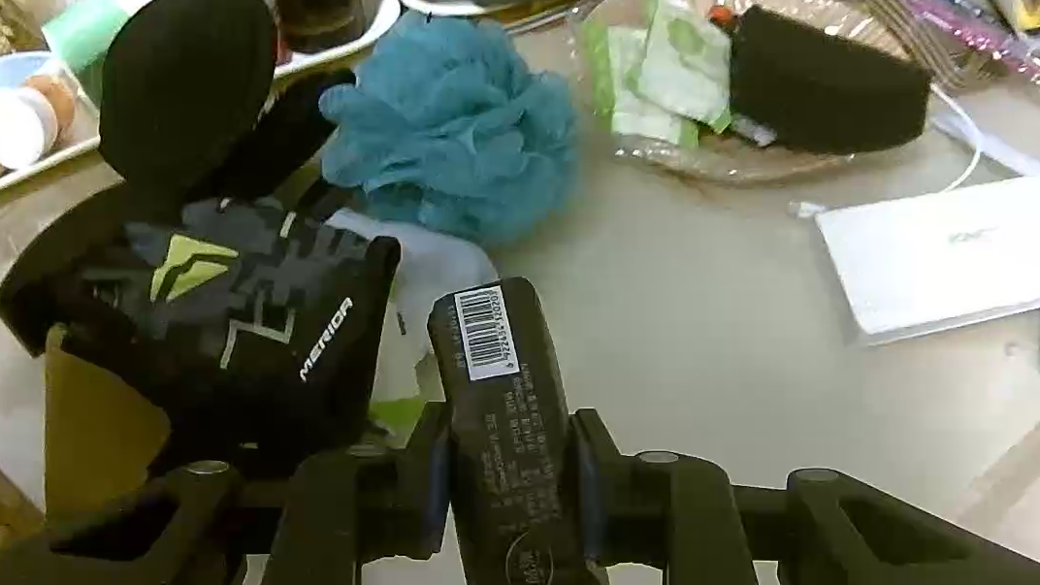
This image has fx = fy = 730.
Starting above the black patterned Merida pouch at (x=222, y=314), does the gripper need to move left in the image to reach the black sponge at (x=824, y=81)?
No.
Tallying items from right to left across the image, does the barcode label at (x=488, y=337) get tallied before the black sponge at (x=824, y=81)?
No.
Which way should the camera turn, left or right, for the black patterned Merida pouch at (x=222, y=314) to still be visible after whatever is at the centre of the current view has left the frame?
Left.
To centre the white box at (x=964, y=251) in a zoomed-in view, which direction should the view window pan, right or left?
Right.
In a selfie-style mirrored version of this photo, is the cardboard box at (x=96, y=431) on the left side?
No.
